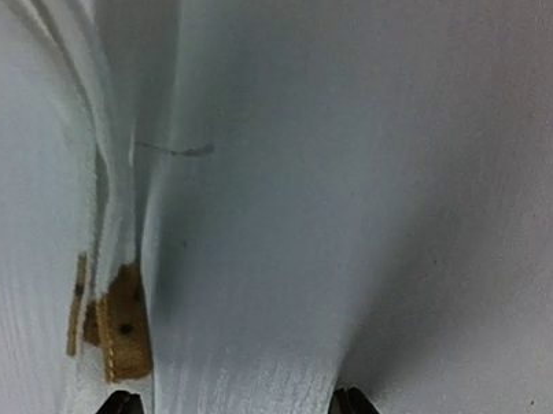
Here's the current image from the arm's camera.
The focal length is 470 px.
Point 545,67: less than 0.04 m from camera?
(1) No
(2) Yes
(1)
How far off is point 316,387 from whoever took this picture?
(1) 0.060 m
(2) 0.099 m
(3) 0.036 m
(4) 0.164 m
(2)
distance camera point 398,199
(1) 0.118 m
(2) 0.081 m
(2)
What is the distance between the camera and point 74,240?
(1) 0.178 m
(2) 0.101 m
(2)
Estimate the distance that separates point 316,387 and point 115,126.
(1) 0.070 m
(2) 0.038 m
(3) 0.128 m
(1)
